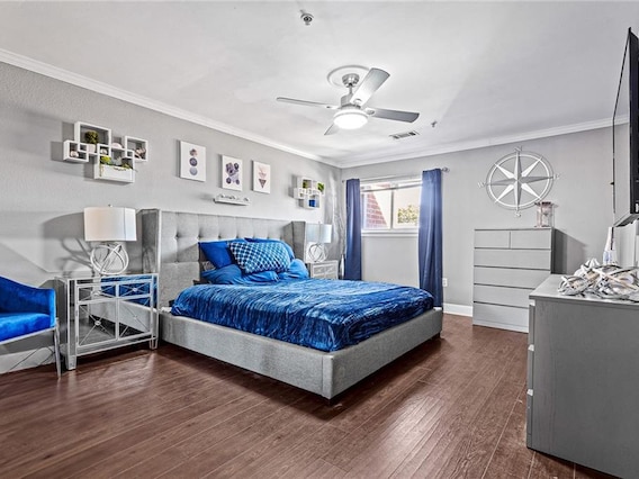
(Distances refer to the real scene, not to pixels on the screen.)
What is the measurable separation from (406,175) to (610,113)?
247 cm

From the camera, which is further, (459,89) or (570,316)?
(459,89)

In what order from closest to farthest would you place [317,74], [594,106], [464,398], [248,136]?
[464,398] → [317,74] → [594,106] → [248,136]

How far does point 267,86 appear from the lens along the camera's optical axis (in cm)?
315

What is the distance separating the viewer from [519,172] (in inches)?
178

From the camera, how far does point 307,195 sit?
17.5ft

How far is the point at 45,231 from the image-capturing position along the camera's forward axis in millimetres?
2827

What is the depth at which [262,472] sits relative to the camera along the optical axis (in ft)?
5.02

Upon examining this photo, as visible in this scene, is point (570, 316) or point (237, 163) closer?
point (570, 316)

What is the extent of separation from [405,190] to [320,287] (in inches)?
113

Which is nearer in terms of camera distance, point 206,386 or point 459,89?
point 206,386

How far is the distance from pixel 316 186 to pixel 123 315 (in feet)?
10.9

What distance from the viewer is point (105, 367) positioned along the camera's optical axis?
2.72 m

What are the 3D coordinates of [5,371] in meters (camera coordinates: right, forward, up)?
(-2.39, 2.59, -1.00)

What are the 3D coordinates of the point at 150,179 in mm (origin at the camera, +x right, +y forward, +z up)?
(-1763, 3562, 626)

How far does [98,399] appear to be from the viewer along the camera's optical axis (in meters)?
2.17

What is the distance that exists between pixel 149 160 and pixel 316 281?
2.18m

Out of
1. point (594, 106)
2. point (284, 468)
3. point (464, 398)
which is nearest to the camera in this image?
point (284, 468)

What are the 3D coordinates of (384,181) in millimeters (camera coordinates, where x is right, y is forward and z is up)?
(1064, 5699, 955)

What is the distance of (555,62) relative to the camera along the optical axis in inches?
107

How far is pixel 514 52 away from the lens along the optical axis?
8.44 feet

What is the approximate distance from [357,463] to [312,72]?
9.00ft

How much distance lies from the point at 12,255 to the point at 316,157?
13.5ft
